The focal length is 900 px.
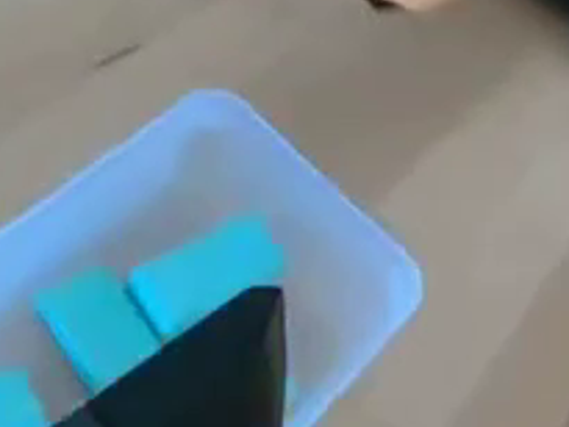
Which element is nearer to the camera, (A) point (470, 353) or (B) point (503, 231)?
(A) point (470, 353)

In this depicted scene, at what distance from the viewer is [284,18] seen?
20.32 inches

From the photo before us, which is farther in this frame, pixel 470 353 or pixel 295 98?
pixel 295 98

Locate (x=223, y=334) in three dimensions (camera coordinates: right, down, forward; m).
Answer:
(-0.006, 0.012, 0.091)

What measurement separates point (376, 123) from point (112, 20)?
151 millimetres

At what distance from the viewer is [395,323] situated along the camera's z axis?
0.37 m

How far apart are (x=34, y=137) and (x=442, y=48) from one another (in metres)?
0.25

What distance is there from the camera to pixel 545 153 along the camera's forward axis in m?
0.53

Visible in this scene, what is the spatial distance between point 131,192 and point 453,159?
197 mm

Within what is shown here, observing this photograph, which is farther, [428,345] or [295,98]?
[295,98]

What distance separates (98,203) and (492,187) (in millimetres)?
233

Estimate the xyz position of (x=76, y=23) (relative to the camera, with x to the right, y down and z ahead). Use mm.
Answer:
(-104, -97, 467)

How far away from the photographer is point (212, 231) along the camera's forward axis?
0.43 meters

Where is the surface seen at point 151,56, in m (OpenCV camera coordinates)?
(-0.067, -0.081, 0.471)

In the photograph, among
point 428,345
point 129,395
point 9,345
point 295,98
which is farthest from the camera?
point 295,98

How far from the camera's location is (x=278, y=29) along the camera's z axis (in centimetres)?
51.1

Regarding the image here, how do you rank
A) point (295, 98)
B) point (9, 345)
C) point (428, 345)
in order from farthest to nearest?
point (295, 98)
point (428, 345)
point (9, 345)

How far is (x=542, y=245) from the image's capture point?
1.632ft

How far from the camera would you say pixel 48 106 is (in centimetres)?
43.8

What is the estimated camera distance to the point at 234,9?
0.51 meters

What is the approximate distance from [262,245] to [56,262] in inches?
3.41

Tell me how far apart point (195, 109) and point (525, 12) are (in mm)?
302

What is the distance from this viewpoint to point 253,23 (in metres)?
0.51
